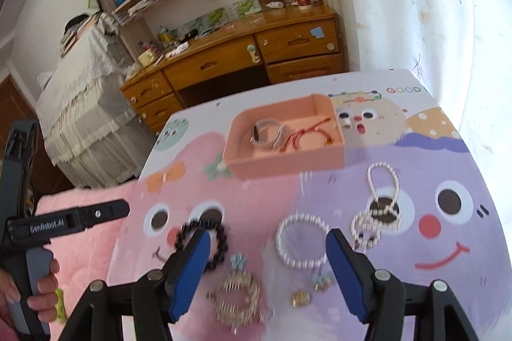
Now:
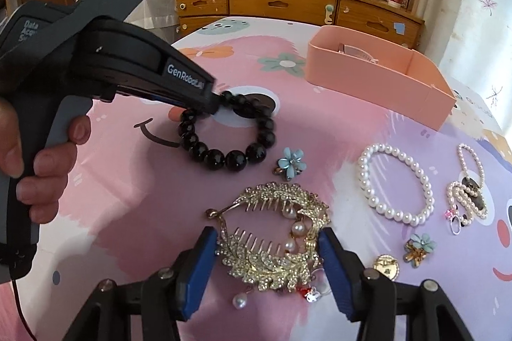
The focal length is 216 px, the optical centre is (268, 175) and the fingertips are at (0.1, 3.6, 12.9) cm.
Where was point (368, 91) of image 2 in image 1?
[279, 170]
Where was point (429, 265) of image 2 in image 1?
[335, 288]
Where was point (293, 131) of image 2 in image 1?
[235, 230]
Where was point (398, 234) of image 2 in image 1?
[308, 275]
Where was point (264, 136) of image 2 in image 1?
[220, 246]
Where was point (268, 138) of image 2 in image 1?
[221, 247]
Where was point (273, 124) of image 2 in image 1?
[221, 234]
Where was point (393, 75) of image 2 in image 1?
[289, 157]
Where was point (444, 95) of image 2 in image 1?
[332, 147]
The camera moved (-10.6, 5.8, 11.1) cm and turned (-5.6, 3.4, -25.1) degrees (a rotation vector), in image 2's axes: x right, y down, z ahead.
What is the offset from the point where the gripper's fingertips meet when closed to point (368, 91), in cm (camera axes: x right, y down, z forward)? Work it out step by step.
Same point in image 1: (279, 170)
Lens distortion: too large to triangulate
Depth: about 20.4 cm
Right of the camera: about 11.0 cm
Down from the camera: about -9.2 cm
From the fingertips = (right, down, depth) - fingertips = (11.0, -9.2, 20.4) - (0.1, 3.6, 12.9) = (10.9, -12.8, 7.5) cm
Between the fingers? no
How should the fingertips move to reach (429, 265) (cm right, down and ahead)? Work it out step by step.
Same point in image 1: (335, 288)
Lens distortion: too large to triangulate
Depth: about 11.1 cm
Right of the camera: about 11.4 cm
Down from the camera: about 6.3 cm
From the fingertips = (right, down, depth) - fingertips = (11.4, 6.3, 11.1) - (0.1, 3.6, 12.9) = (11.3, 2.7, -1.8) cm
Between the fingers? no
